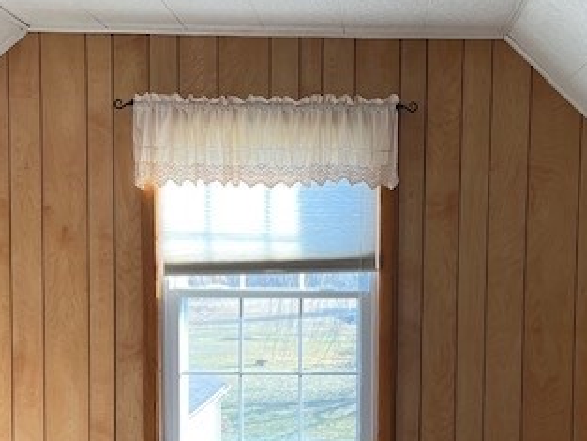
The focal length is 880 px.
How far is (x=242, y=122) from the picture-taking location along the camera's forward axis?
335 centimetres

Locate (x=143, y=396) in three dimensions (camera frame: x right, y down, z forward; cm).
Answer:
(-57, 68, 340)

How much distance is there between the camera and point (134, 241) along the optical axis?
3.42m

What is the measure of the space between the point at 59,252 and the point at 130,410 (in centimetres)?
66

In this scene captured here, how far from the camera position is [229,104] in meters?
3.37

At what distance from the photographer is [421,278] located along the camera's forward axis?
10.9 ft

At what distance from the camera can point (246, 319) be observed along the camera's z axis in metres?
3.44

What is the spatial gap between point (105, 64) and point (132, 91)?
0.13 metres

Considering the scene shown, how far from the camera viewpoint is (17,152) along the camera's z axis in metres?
3.47

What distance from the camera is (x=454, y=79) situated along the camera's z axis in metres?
3.33

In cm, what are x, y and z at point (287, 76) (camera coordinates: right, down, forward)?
(-1, -54, 339)

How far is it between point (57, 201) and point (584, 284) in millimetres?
2023

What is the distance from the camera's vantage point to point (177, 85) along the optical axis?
343cm

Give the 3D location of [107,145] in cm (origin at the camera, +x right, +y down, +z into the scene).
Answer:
(-69, -27, 344)

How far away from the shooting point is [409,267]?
10.9 feet

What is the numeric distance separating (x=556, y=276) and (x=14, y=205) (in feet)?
6.79

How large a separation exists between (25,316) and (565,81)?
2.20 meters

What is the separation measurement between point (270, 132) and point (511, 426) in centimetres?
144
